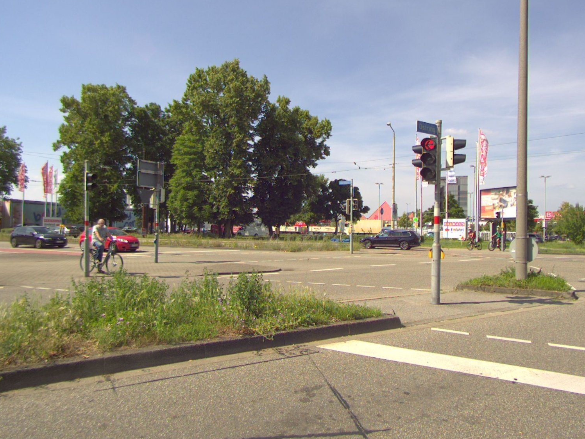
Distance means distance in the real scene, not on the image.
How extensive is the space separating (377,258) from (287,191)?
43215mm

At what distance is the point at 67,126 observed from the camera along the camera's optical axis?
55.5m

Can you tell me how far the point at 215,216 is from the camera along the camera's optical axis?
158 feet

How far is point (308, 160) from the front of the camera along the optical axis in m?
51.8

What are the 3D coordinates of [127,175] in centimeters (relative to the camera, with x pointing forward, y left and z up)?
(5560, 2419, 618)

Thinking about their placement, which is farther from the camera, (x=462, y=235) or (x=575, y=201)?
(x=575, y=201)

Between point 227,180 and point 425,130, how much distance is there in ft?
141

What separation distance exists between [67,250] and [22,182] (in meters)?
69.6

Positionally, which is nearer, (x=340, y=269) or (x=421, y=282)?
(x=421, y=282)

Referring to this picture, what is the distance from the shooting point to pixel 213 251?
70.9 ft

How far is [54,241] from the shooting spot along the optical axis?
25560mm

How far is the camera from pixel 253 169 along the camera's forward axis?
53.8 metres

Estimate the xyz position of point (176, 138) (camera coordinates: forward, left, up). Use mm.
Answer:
(52327, 15983, 10738)

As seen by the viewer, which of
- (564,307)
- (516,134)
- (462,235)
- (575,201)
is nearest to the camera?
(564,307)

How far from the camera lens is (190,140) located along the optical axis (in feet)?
166

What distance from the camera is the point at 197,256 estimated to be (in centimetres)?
1862

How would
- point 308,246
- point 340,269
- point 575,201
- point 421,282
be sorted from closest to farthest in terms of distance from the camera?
point 421,282, point 340,269, point 308,246, point 575,201

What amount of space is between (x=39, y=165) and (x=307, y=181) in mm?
45432

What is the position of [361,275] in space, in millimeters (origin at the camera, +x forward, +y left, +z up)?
(11669, -2083, -1627)

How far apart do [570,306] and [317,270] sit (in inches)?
289

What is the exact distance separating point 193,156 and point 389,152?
26.4m

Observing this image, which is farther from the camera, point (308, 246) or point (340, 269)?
point (308, 246)

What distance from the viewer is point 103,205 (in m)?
60.0
